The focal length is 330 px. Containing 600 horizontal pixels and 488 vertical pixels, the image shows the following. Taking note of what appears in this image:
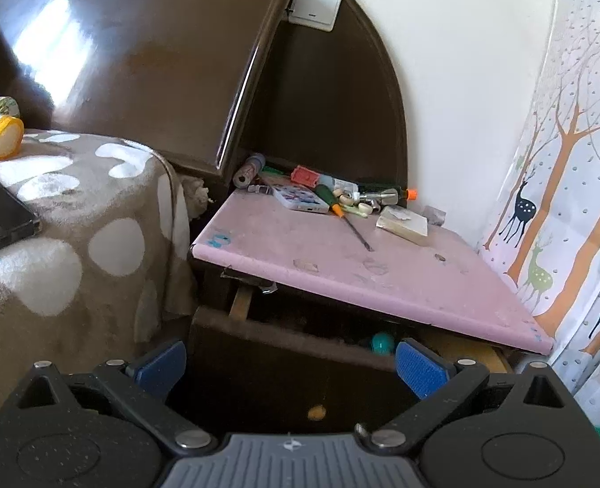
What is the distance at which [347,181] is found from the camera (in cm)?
64.1

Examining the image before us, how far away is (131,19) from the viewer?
40.7 cm

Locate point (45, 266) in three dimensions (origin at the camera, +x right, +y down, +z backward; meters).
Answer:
(-0.177, 0.013, -0.182)

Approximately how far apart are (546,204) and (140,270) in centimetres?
57.8

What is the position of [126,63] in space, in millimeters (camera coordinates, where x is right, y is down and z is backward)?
(-271, -292, -419)

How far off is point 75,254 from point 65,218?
0.120 feet

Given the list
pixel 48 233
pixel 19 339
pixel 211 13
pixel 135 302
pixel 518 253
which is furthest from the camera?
pixel 518 253

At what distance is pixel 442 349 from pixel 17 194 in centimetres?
47.3

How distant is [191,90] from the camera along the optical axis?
0.431m

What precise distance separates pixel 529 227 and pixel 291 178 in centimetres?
42.3

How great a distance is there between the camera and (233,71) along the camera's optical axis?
430 mm

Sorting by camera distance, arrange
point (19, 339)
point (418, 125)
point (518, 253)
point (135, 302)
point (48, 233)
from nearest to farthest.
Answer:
1. point (19, 339)
2. point (48, 233)
3. point (135, 302)
4. point (518, 253)
5. point (418, 125)

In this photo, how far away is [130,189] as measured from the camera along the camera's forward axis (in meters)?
0.316

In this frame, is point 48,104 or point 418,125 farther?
point 418,125

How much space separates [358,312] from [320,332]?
4.8 centimetres

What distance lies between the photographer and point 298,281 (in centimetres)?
31.0

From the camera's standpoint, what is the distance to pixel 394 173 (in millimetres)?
636

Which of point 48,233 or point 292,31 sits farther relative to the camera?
point 292,31

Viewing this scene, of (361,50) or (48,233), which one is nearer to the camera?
(48,233)

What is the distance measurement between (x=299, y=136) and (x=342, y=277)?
1.222ft

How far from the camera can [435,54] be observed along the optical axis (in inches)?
21.73

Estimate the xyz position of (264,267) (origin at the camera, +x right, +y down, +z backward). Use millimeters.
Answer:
(-33, 22, -307)

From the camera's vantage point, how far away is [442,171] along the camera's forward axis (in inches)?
26.05
